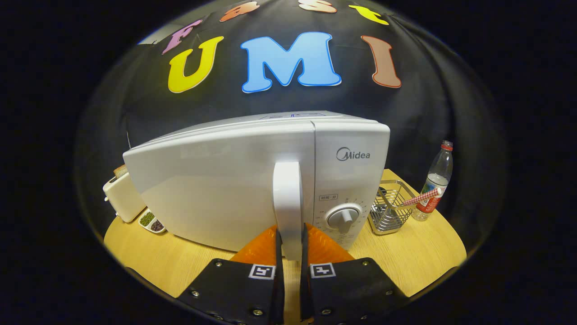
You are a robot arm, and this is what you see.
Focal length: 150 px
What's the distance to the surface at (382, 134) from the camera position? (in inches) I'd say 3.9 inches.
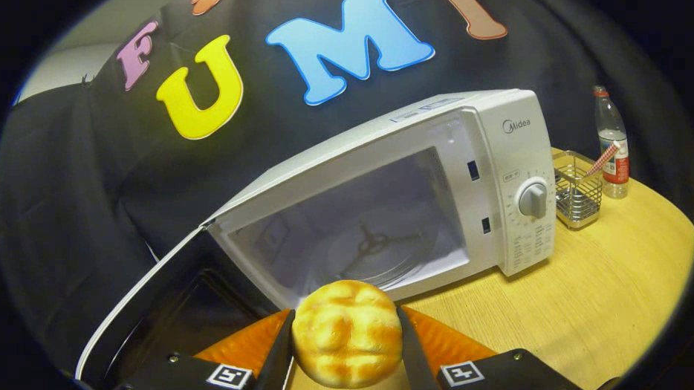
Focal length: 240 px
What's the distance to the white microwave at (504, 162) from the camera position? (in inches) I'd say 6.9 inches.
